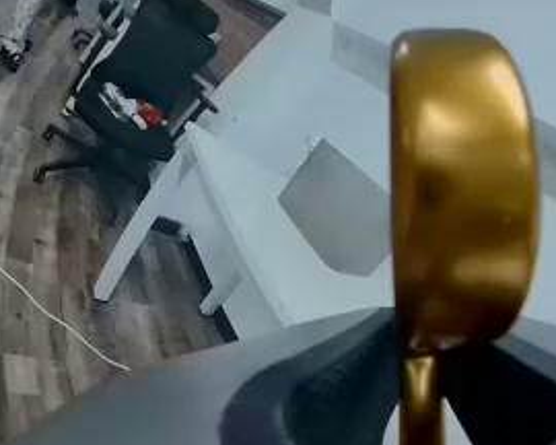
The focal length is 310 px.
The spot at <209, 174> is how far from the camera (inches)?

32.7 inches

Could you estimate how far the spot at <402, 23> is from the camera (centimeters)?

112.6 centimeters

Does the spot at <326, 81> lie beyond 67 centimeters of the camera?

Yes

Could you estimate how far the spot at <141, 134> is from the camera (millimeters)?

1539 millimeters

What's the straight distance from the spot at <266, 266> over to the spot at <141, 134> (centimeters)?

121.4 centimeters

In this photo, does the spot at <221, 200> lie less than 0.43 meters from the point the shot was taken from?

No

